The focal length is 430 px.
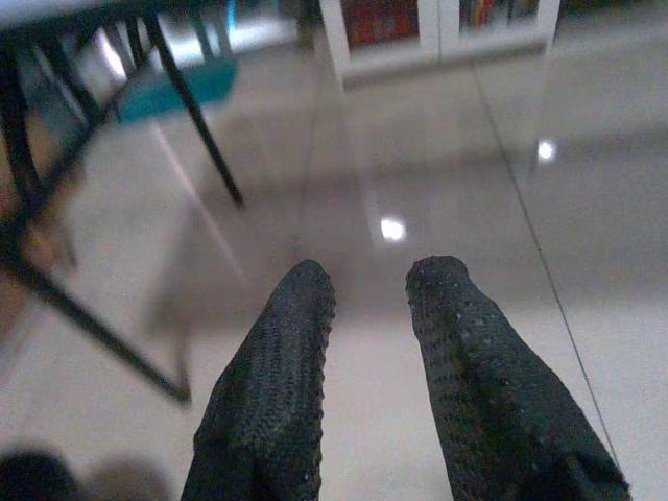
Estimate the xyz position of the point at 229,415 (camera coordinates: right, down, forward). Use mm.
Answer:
(-14, 23, 59)

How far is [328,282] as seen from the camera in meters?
0.087

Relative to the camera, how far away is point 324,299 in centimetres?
8.1

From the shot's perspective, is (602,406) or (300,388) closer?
(300,388)

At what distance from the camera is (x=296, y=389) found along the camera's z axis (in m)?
0.062

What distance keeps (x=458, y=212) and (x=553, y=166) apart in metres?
0.265

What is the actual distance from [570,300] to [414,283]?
2.815 feet

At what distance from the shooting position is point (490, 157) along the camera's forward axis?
107.9 centimetres

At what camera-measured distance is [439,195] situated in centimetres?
103.5

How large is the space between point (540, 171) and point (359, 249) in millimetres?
477

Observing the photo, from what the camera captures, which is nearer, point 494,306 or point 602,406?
point 494,306

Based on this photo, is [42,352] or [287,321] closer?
[287,321]

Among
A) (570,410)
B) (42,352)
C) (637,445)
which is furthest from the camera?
(42,352)

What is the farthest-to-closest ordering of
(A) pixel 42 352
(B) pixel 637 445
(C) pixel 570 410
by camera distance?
(A) pixel 42 352 → (B) pixel 637 445 → (C) pixel 570 410

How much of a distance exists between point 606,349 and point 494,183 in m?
0.444

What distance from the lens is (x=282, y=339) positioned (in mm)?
69

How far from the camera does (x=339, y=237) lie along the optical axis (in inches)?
40.01

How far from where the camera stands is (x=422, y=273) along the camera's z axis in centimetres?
9.6

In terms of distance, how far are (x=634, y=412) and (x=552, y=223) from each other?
40.3 centimetres

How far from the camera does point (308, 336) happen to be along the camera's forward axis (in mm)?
71

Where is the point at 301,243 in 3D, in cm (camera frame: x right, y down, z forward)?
(-7.7, -2.0, 103.0)

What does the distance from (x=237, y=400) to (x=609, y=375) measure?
0.849 meters

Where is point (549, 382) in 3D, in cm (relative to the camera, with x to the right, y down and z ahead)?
(3.0, 1.8, 5.9)
